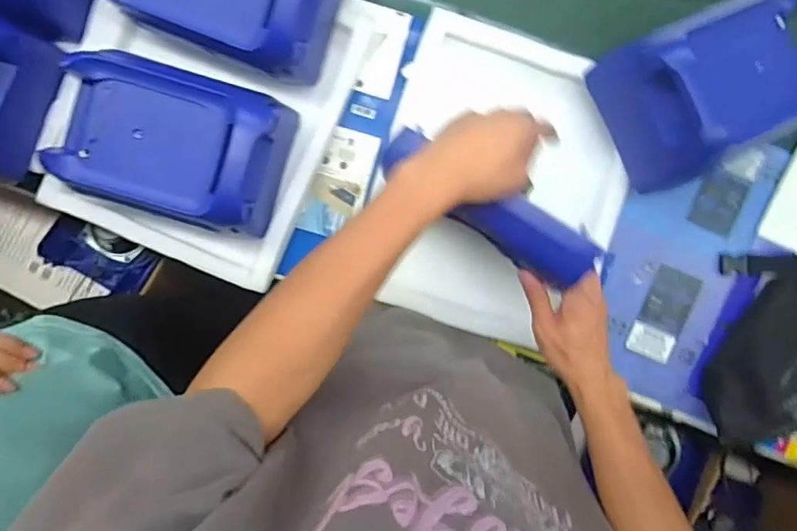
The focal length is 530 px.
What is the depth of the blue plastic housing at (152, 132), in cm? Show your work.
Opposite edges: (63, 65), (296, 134)
Physical size ≈ 26.2 cm
Size in pixels = sqrt((296 - 63)^2 + (134 - 65)^2) = 243 px
Distance from the camera = focal length * physical size / size in pixels = 530 * 26.2 / 243 = 57.1 cm
